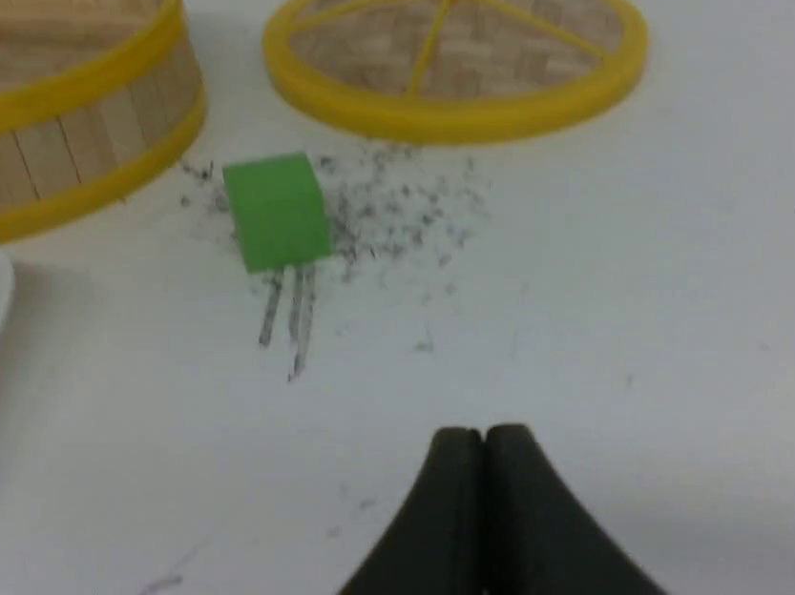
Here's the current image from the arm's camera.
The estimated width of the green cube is 3.6 centimetres.
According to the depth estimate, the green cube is 35.2 centimetres from the camera.
